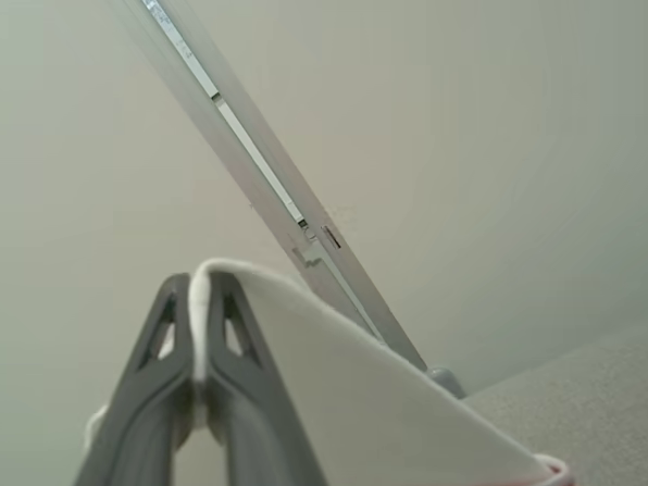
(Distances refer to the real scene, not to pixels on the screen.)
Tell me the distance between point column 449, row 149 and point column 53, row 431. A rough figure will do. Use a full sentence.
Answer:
Point column 53, row 431 lies at a distance from point column 449, row 149 of about 79 cm.
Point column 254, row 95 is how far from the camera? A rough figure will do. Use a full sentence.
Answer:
The scene depth at point column 254, row 95 is 71 cm.
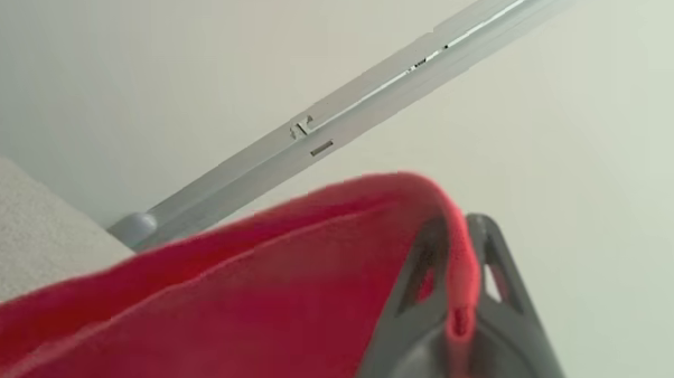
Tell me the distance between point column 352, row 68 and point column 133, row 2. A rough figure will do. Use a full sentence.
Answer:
Point column 133, row 2 lies at a distance from point column 352, row 68 of about 26 cm.
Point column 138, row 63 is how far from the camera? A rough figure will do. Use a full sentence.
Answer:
The scene depth at point column 138, row 63 is 68 cm.
